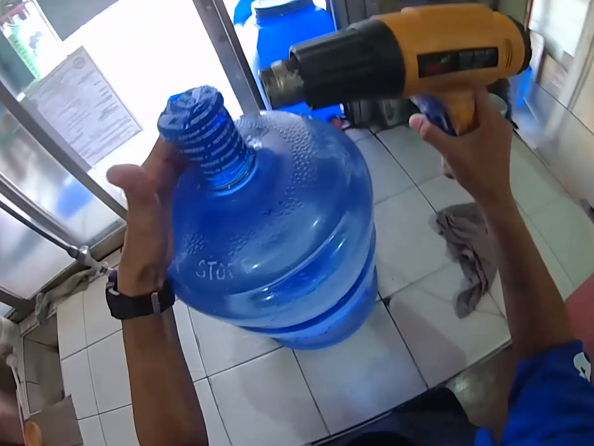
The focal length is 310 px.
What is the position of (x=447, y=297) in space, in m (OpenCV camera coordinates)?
(0.291, 0.142, 0.532)

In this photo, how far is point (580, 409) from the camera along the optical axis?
14.1cm

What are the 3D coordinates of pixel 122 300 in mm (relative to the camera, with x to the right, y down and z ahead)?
(-156, 65, 233)

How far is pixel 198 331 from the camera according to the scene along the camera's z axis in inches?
24.97

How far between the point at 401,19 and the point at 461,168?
0.152m

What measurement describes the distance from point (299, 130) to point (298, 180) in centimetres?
6.9

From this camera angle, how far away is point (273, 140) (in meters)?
0.298

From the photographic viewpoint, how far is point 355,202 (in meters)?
0.283

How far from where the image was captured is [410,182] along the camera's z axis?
688 millimetres

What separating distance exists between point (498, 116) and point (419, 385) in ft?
1.521

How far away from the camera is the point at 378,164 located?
0.732 m

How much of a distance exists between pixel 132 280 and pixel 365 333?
0.447 metres

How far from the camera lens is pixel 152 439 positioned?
24.1cm

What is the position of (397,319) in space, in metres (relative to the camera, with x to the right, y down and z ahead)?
(0.192, 0.183, 0.542)

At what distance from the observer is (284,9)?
0.502m

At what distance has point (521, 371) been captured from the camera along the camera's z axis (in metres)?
0.268
